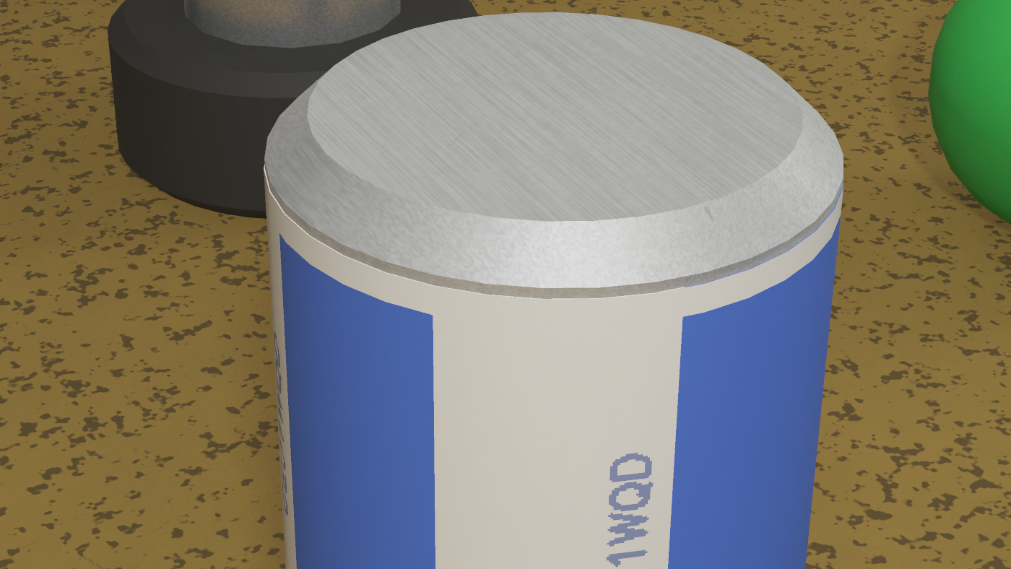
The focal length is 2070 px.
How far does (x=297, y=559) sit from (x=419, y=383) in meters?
0.034

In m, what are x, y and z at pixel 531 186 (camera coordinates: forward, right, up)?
(0.175, 0.002, 0.008)

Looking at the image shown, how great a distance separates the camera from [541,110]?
18.8 cm

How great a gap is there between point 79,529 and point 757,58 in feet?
0.812

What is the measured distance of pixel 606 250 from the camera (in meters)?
0.169

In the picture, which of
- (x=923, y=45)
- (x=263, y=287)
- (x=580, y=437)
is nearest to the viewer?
(x=580, y=437)

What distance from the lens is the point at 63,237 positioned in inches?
17.61

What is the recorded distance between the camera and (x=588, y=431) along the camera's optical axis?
0.175 m

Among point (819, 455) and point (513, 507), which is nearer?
point (513, 507)

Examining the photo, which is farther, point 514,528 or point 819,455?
point 819,455

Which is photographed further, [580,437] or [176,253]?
[176,253]

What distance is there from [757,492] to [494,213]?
0.038 m

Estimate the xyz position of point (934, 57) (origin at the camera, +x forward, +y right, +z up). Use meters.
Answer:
(0.440, 0.091, 0.048)

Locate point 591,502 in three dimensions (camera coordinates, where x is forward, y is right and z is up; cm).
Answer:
(17.8, 0.7, -1.9)

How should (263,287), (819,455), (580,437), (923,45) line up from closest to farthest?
(580,437)
(819,455)
(263,287)
(923,45)

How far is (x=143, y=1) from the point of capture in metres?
0.473

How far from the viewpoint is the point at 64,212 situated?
458 millimetres

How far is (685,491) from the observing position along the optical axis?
18.1cm

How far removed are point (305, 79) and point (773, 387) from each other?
270mm

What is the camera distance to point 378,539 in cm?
18.7

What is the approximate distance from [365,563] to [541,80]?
48mm

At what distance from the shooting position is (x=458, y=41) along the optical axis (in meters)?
0.202

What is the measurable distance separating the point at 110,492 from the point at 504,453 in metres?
0.203
